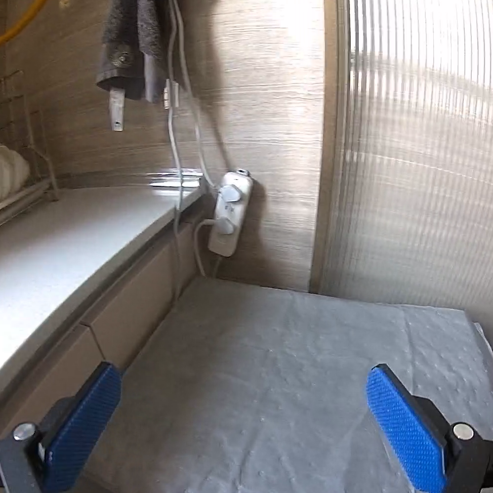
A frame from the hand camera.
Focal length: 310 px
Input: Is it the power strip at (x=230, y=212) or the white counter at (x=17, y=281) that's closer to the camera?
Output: The white counter
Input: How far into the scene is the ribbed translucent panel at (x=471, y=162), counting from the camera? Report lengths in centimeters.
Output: Approximately 37.4 cm
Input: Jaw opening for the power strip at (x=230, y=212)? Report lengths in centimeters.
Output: Approximately 5.7 cm
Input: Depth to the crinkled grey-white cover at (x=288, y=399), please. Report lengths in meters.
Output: Approximately 0.348 m
